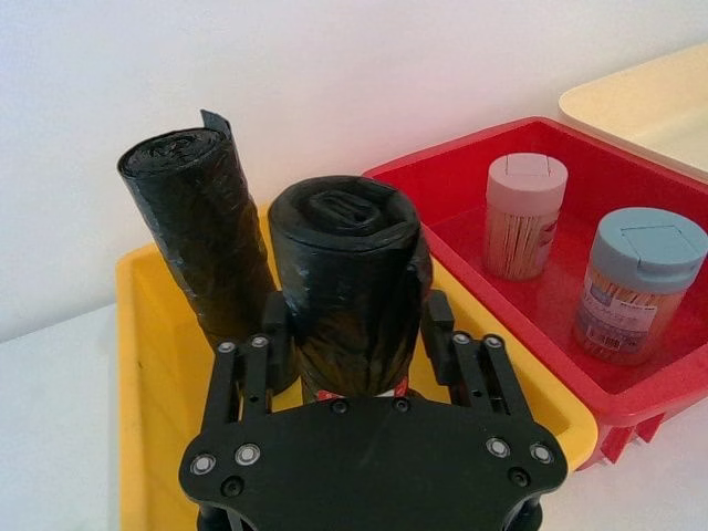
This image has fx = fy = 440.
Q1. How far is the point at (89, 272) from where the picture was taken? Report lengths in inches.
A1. 13.2

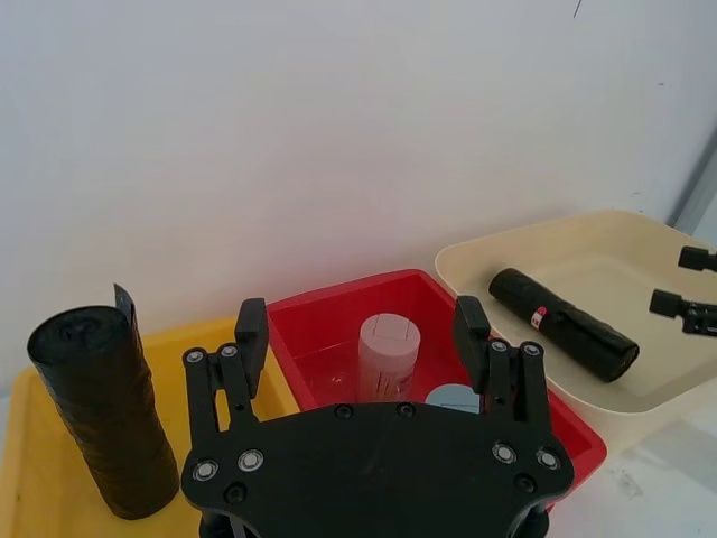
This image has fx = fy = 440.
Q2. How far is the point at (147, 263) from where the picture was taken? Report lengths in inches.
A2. 14.6

